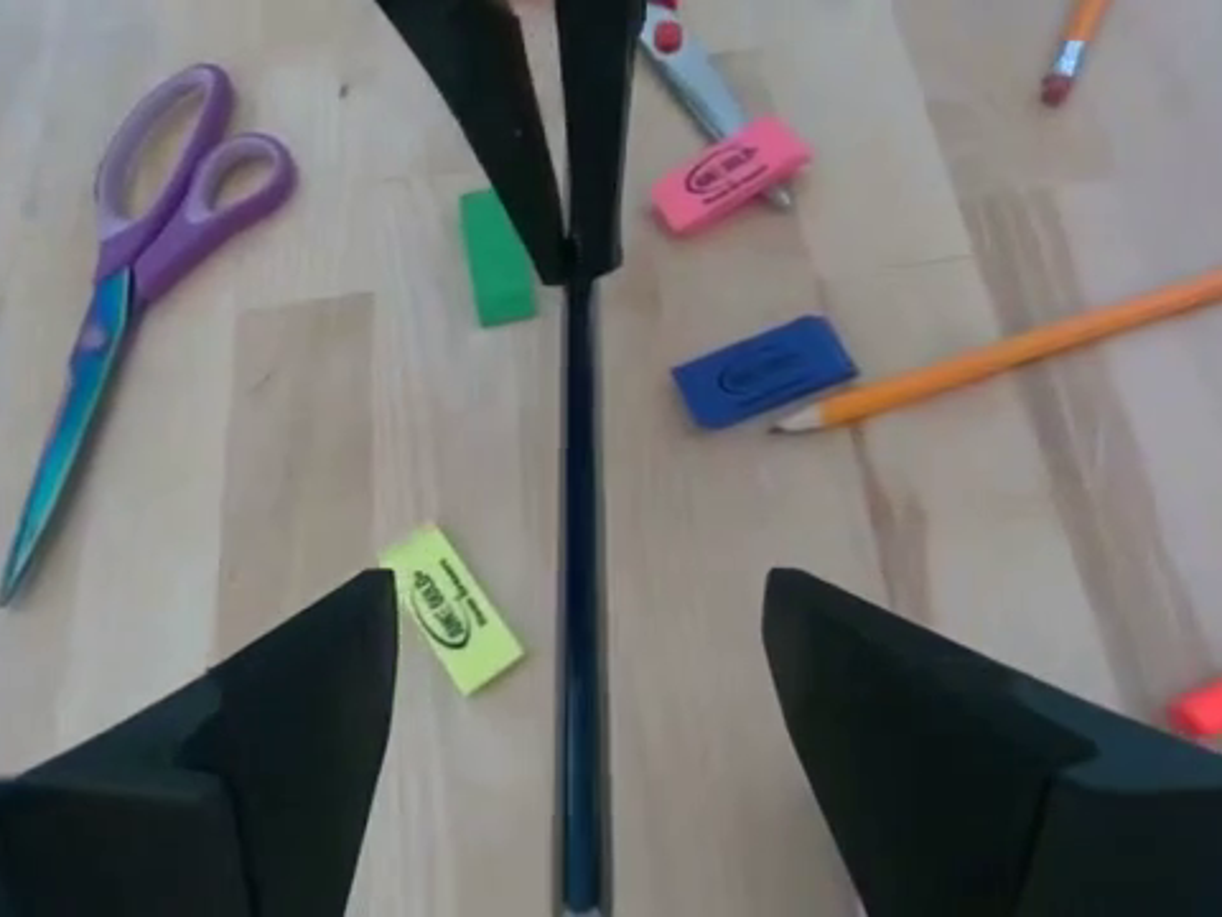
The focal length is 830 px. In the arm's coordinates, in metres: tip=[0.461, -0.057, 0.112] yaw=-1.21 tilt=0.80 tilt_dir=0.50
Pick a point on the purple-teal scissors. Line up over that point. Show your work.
Purple-teal scissors: pixel (126, 291)
Where the gripper would land: (617, 729)
Error right in the image ≈ -0.158 m
Error up in the image ≈ 0.145 m
Image right, in the arm's axes = (cos(yaw), sin(yaw)) = (cos(-1.21), sin(-1.21)) = (0.353, -0.936)
Image up, in the arm's axes = (-sin(yaw), cos(yaw)) = (0.936, 0.353)
Move = error right × image right + error up × image up = -0.158 × (0.353, -0.936) + 0.145 × (0.936, 0.353) = (0.080, 0.199) m
New position = tip + move = (0.461, -0.057) + (0.080, 0.199) = (0.541, 0.142) m
Distance to move = √(0.080² + 0.199²) = 0.214 m
Already lined up (within 0.02 m)? 0.214 ≥ 0.02, so no
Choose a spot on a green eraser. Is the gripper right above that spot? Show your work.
Green eraser: pixel (497, 255)
Where the gripper would land: (617, 729)
Error right in the image ≈ -0.029 m
Error up in the image ≈ 0.146 m
Image right, in the arm's axes = (cos(yaw), sin(yaw)) = (cos(-1.21), sin(-1.21)) = (0.353, -0.936)
Image up, in the arm's axes = (-sin(yaw), cos(yaw)) = (0.936, 0.353)
Move = error right × image right + error up × image up = -0.029 × (0.353, -0.936) + 0.146 × (0.936, 0.353) = (0.126, 0.079) m
New position = tip + move = (0.461, -0.057) + (0.126, 0.079) = (0.587, 0.022) m
Distance to move = √(0.126² + 0.079²) = 0.149 m
Lined up (within 0.02 m)? 0.149 ≥ 0.02, so no
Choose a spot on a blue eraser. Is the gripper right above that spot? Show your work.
Blue eraser: pixel (765, 370)
Where the gripper would land: (617, 729)
Error right in the image ≈ 0.048 m
Error up in the image ≈ 0.095 m
Image right, in the arm's axes = (cos(yaw), sin(yaw)) = (cos(-1.21), sin(-1.21)) = (0.353, -0.936)
Image up, in the arm's axes = (-sin(yaw), cos(yaw)) = (0.936, 0.353)
Move = error right × image right + error up × image up = 0.048 × (0.353, -0.936) + 0.095 × (0.936, 0.353) = (0.106, -0.011) m
New position = tip + move = (0.461, -0.057) + (0.106, -0.011) = (0.567, -0.068) m
Distance to move = √(0.106² + (-0.011)²) = 0.107 m
Lined up (within 0.02 m)? 0.107 ≥ 0.02, so no
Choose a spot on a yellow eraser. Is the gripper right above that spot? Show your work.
Yellow eraser: pixel (449, 607)
Where the gripper would land: (617, 729)
Error right in the image ≈ -0.043 m
Error up in the image ≈ 0.031 m
Image right, in the arm's axes = (cos(yaw), sin(yaw)) = (cos(-1.21), sin(-1.21)) = (0.353, -0.936)
Image up, in the arm's axes = (-sin(yaw), cos(yaw)) = (0.936, 0.353)
Move = error right × image right + error up × image up = -0.043 × (0.353, -0.936) + 0.031 × (0.936, 0.353) = (0.014, 0.051) m
New position = tip + move = (0.461, -0.057) + (0.014, 0.051) = (0.475, -0.006) m
Distance to move = √(0.014² + 0.051²) = 0.053 m
Lined up (within 0.02 m)? 0.053 ≥ 0.02, so no
